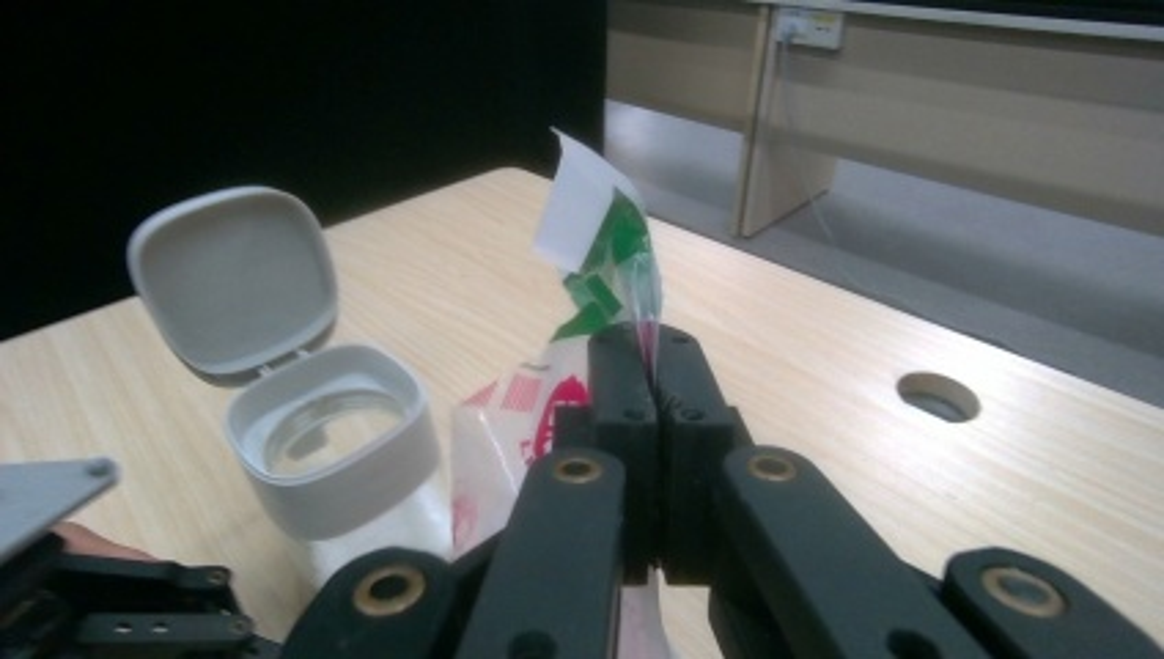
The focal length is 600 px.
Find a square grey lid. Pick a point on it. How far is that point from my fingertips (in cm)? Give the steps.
Where the fingertips would meet: at (628, 364), depth ≈ 11.2 cm
Square grey lid: at (231, 273), depth ≈ 24.9 cm
Forward = object depth − fingertip depth = 24.9 − 11.2 = 13.7 cm
Right of the fingertips ≈ -15.5 cm
Down from the fingertips ≈ -3.0 cm
Total distance = √(forward² + right² + down²) = √(13.7² + (-15.5)² + (-3.0)²) = 20.9 cm
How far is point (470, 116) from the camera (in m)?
1.203
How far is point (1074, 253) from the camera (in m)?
1.827
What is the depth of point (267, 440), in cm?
25.8
